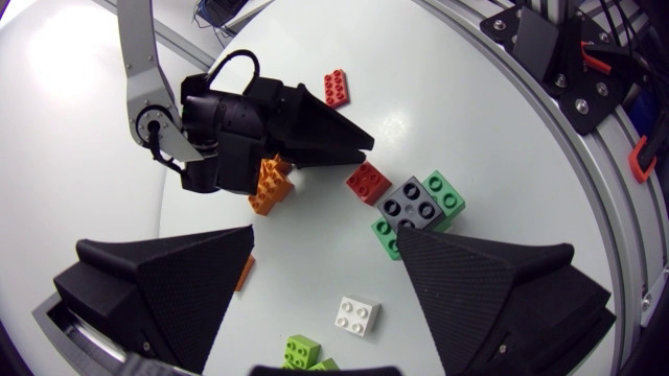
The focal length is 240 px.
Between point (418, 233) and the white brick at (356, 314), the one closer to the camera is point (418, 233).
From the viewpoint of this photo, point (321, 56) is 38.5 centimeters away.
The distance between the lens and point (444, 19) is 24.6 centimeters.
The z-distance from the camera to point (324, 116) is 20.6 centimeters.
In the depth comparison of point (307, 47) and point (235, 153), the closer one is point (235, 153).
